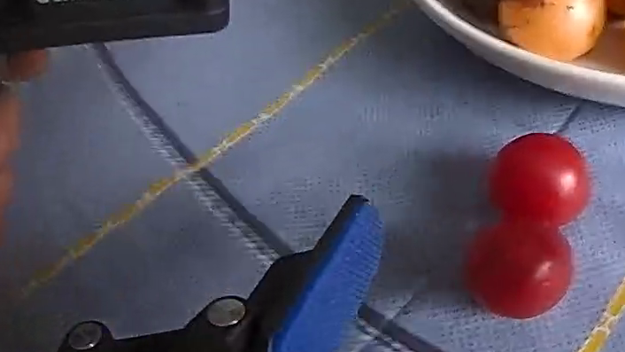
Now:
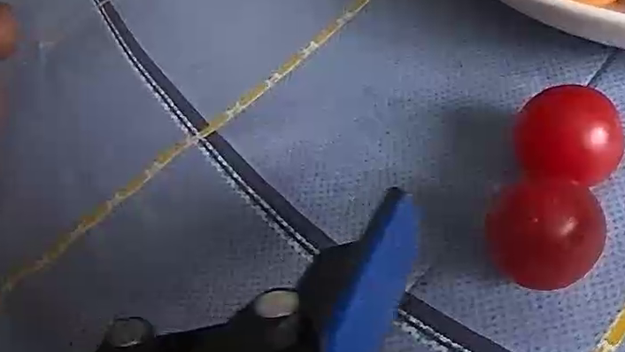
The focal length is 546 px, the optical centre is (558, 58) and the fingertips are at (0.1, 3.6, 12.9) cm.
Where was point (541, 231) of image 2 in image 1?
[513, 266]
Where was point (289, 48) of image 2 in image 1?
[275, 90]
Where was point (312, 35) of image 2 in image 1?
[296, 78]
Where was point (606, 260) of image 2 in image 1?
[574, 292]
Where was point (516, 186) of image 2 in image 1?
[491, 225]
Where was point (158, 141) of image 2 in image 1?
[147, 174]
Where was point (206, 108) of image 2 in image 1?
[195, 145]
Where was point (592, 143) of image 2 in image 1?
[561, 186]
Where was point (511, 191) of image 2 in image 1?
[486, 229]
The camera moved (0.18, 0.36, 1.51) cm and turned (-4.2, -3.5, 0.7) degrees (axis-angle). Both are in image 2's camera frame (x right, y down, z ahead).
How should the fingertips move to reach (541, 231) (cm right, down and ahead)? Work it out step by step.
In image 1: (513, 266)
Lens distortion: too large to triangulate
Depth ≈ 12.3 cm
Right of the camera = (x − centre x) × depth ÷ focal length = (541 − 558) × 12.3 ÷ 546 = -0.4 cm
Down from the camera = (y − centre y) × depth ÷ focal length = (231 − 58) × 12.3 ÷ 546 = 3.9 cm
From the fingertips = (right, down, depth) − fingertips = (-0.4, 3.9, 12.3) − (0.1, 3.6, 12.9) = (-0.5, 0.3, -0.6) cm
Between the fingers? yes
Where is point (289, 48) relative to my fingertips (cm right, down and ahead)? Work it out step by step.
In image 1: (275, 90)
Lens distortion: too large to triangulate
Depth ≈ 20.7 cm
Right of the camera ≈ -11.1 cm
Down from the camera ≈ -0.4 cm
From the fingertips = (right, down, depth) − fingertips = (-11.1, -0.4, 20.7) − (0.1, 3.6, 12.9) = (-11.2, -4.0, 7.8) cm
Between the fingers? no
